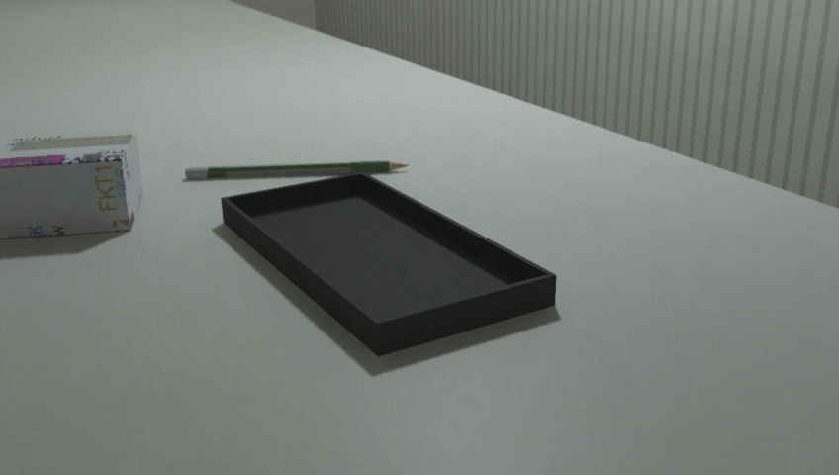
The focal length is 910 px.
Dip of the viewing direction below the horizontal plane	21°
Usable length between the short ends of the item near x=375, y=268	172 millimetres
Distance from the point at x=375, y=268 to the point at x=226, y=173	181 millimetres
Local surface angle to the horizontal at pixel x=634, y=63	90°
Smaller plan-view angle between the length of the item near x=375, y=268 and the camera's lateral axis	60°
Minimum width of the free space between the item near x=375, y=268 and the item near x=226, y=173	41 millimetres
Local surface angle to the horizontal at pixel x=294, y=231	0°
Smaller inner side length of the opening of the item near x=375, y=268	80 millimetres
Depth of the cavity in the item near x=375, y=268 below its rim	12 millimetres
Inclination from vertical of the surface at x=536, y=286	1°
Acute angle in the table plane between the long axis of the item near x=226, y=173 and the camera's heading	86°
